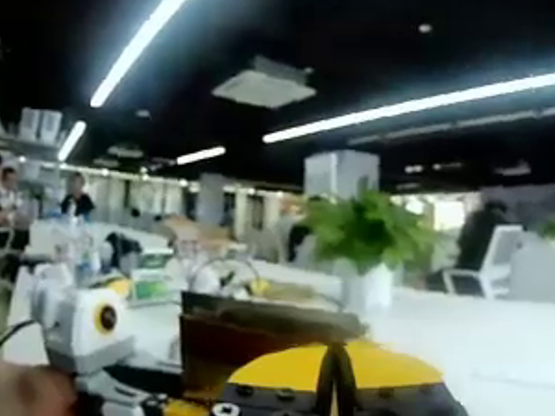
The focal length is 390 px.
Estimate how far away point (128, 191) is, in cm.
512.1
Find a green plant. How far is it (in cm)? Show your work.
Position in the image: (365, 232)
Edge pixels: (317, 240), (420, 221)
Size in the image = √((420 - 317)² + (240 - 221)²) = 105 px
Physical size ≈ 27.5 cm
Depth = focal length · physical size / size in the image = 390 · 27.5 / 105 = 102.1 cm
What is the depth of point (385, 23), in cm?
327.1
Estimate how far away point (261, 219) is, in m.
5.123
